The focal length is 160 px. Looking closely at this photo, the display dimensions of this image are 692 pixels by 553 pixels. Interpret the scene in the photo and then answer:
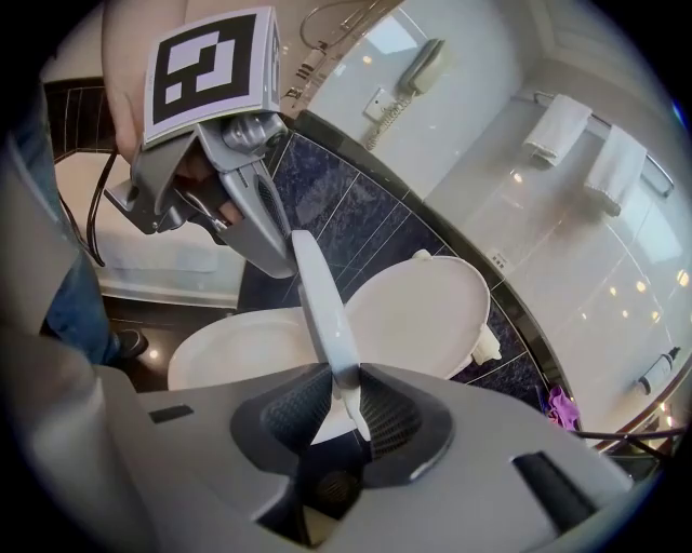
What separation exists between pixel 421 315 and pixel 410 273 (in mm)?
123

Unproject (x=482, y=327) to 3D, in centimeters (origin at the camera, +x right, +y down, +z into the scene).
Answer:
(30.6, 10.5, 30.1)

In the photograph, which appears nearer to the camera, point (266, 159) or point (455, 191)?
point (266, 159)

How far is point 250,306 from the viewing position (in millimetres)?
791

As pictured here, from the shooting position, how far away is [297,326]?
1.601 ft

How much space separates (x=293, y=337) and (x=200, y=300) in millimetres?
577

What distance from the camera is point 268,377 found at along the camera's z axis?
78 mm

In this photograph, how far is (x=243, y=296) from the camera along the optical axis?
0.716 metres

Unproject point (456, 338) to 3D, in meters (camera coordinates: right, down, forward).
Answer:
(0.262, 0.137, 0.339)

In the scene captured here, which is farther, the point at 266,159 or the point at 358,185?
the point at 358,185

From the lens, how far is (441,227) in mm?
581

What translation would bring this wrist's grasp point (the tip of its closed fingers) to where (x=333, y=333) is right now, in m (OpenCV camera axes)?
(-0.003, -0.017, 0.003)

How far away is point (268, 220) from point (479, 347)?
0.556 meters

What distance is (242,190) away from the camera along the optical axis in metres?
0.090

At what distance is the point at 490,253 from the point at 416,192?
37.5 cm

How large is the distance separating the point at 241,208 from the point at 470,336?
1.492ft

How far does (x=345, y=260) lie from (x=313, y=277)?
68.7 cm

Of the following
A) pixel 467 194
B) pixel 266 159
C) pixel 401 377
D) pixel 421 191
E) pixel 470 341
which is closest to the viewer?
pixel 401 377

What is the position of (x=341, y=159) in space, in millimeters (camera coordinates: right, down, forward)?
(-19, -361, 416)

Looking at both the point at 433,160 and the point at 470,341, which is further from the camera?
the point at 433,160

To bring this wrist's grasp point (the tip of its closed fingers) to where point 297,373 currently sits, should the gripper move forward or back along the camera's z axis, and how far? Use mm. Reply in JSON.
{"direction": "back", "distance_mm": 18}

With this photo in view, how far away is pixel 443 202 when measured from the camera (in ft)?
1.896

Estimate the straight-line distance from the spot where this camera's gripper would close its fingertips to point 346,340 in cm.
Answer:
1.4

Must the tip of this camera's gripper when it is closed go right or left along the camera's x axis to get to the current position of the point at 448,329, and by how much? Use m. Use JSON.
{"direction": "right", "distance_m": 0.256}

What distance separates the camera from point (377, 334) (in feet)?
1.553

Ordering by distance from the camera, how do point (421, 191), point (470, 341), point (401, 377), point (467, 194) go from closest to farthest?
point (401, 377) < point (470, 341) < point (467, 194) < point (421, 191)

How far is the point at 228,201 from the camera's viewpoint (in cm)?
8.7
